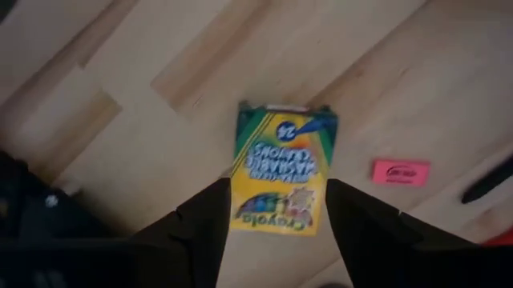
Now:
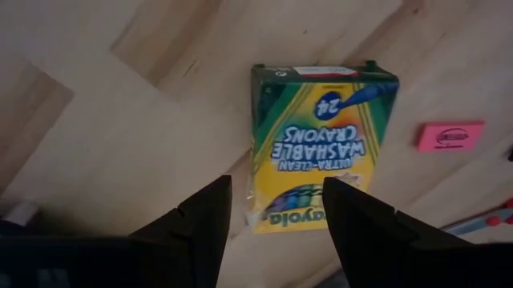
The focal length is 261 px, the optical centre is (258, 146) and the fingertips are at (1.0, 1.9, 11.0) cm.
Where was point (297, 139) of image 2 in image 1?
[264, 154]
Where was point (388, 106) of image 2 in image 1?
[333, 137]
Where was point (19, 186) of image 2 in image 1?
[72, 169]
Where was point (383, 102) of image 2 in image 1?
[329, 134]
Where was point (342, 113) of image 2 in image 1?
[297, 138]
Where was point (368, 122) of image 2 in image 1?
[318, 147]
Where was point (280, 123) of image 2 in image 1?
[251, 140]
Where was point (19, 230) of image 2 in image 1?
[66, 198]
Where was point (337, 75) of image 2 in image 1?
[294, 111]
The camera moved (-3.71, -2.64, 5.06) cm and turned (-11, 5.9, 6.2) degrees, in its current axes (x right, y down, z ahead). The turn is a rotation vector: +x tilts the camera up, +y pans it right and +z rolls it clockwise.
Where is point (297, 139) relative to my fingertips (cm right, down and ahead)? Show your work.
In image 1: (264, 154)
Lens distortion: small
Corrected for the turn = (264, 154) rotated by (11, -5.9, -6.2) degrees = (235, 104)
Parallax in x = 235 − 297 = -62 px
Pixels from centre = 235 − 258 = -23 px
Depth = (focal length × move right − pixels from centre × move ahead) ÷ parallax = (261 × (-3.71) − (-23) × 5.06) ÷ (-62) = (-968.31 − (-116.38)) ÷ (-62) = -851.93 ÷ (-62) = 13.7 cm
Right of the camera = (x − centre x) × depth ÷ focal length = (297 − 258) × 13.7 ÷ 261 = 2.0 cm
Down from the camera = (y − centre y) × depth ÷ focal length = (139 − 146) × 13.7 ÷ 261 = -0.4 cm
From the fingertips = (right, down, depth) − fingertips = (2.0, -0.4, 13.7) − (1.0, 1.9, 11.0) = (1.0, -2.3, 2.7) cm
Between the fingers? no
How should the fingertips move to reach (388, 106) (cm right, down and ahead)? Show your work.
In image 1: (333, 137)
Lens distortion: small
Corrected for the turn = (333, 137) rotated by (11, -5.9, -6.2) degrees = (302, 80)
Parallax in x = 302 − 388 = -86 px
Pixels from centre = 302 − 258 = 44 px
Depth = (focal length × move right − pixels from centre × move ahead) ÷ parallax = (261 × (-3.71) − 44 × 5.06) ÷ (-86) = (-968.31 − 222.64) ÷ (-86) = -1190.95 ÷ (-86) = 13.8 cm
Right of the camera ≈ 7.0 cm
Down from the camera ≈ -2.2 cm
From the fingertips = (right, down, depth) − fingertips = (7.0, -2.2, 13.8) − (1.0, 1.9, 11.0) = (6.0, -4.1, 2.8) cm
Between the fingers? no
